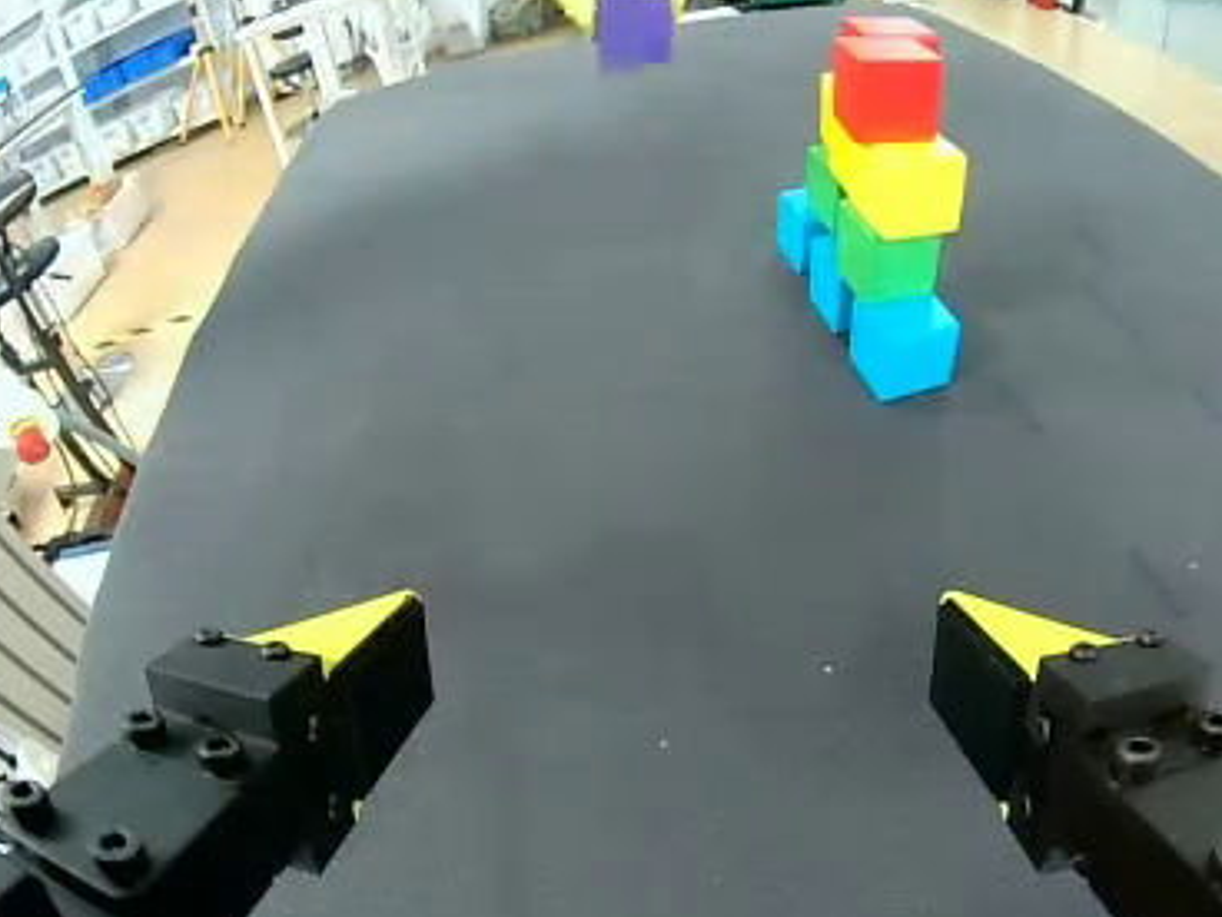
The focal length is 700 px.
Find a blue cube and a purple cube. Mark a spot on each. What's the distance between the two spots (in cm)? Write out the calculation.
Blue cube: at (908, 333), depth ≈ 24.3 cm
Purple cube: at (635, 24), depth ≈ 25.3 cm
Difference across the image ≈ 15.8 cm
Depth difference = 25.3 - 24.3 = 1.0 cm
Total distance = √(difference across the image² + depth difference²) = √(15.8² + 1.0²) = 15.8 cm
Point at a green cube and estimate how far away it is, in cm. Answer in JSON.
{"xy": [888, 267], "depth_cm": 24.0}
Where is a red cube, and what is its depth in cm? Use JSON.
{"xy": [888, 81], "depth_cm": 21.1}
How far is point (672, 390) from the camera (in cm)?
27.0
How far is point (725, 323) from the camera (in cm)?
29.9
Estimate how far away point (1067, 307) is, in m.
0.289
